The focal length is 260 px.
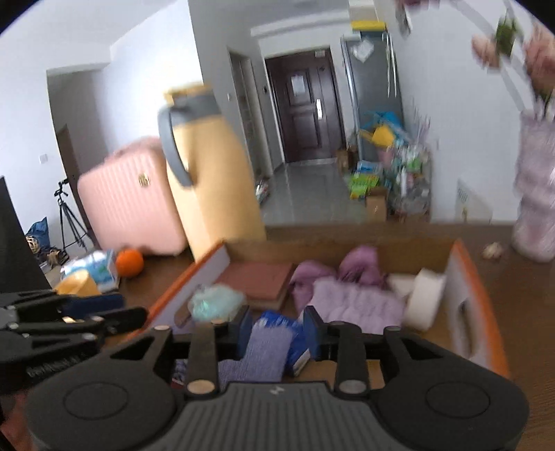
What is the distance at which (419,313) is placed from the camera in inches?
8.92

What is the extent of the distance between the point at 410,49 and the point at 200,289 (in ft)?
7.54

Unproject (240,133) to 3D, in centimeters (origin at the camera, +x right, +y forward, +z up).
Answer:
(-50.3, 309.1, 152.5)

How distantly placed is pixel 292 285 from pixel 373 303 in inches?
4.56

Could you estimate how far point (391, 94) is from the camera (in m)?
2.20

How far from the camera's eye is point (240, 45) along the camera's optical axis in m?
2.91

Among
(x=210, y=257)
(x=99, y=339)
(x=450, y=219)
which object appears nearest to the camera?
(x=99, y=339)

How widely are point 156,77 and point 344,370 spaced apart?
3288mm

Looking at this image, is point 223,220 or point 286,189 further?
point 286,189

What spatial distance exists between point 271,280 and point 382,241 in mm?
150

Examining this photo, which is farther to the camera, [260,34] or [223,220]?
[260,34]

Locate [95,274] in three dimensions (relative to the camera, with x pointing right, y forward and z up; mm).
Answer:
(-367, 422, -48)

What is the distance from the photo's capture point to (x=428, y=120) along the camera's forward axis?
4.821 feet

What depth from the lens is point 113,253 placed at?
1.618 feet

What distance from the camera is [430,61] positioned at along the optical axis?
3.603 feet

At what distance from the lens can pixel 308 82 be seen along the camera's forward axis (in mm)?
3737

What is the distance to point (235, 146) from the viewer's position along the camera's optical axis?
0.38 m

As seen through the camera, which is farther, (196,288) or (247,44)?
(247,44)

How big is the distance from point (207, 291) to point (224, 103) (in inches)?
119.42

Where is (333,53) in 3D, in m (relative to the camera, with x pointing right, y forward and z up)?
(0.906, 3.314, 3.291)

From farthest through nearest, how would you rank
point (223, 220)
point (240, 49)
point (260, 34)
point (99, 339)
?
point (260, 34), point (240, 49), point (223, 220), point (99, 339)

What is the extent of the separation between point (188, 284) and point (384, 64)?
9.559 ft

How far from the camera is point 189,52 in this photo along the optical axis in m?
2.01
